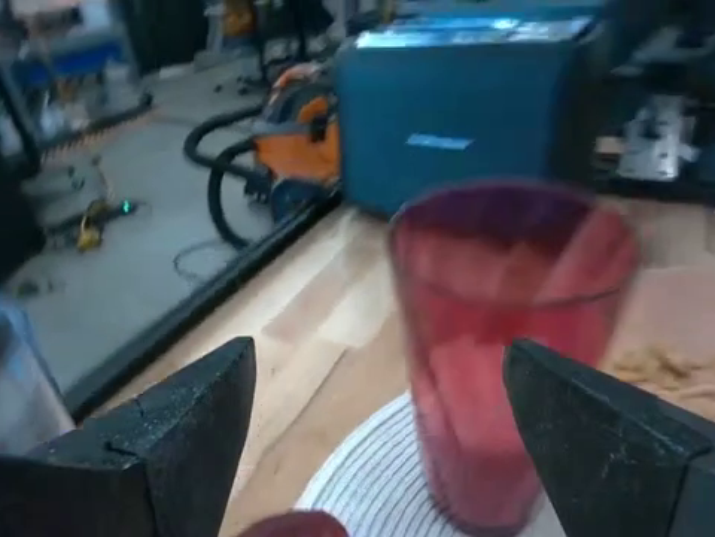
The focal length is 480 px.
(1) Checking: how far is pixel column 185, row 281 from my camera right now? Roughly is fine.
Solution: 78 in
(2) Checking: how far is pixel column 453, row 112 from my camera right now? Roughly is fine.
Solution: 17 in
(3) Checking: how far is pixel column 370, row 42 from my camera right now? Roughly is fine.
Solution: 17 in
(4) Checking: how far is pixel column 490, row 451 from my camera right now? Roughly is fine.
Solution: 8 in
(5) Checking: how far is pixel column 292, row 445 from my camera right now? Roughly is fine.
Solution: 12 in
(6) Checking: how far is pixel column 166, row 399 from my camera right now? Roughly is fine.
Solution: 3 in
